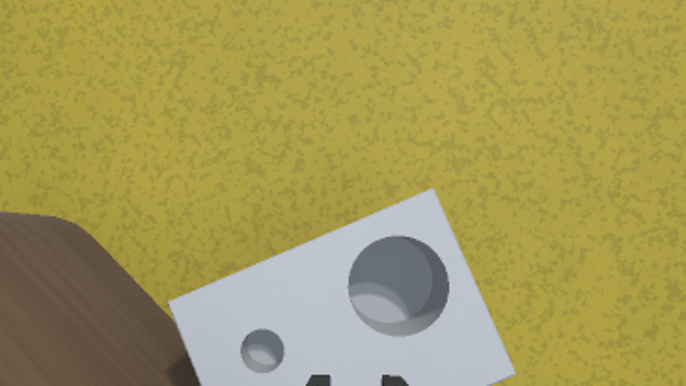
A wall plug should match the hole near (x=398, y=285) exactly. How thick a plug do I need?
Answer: ~1.0 inches.
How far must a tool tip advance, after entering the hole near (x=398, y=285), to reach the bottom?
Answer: ~0.9 inches.
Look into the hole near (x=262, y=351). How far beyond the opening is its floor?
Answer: ~0.4 inches.
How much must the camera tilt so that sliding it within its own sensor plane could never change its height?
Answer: ~5°.
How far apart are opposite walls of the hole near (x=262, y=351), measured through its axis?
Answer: ~0.4 inches.
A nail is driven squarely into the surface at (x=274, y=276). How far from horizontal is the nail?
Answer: ~90°.
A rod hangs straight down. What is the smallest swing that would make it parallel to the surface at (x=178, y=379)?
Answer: ~0°.
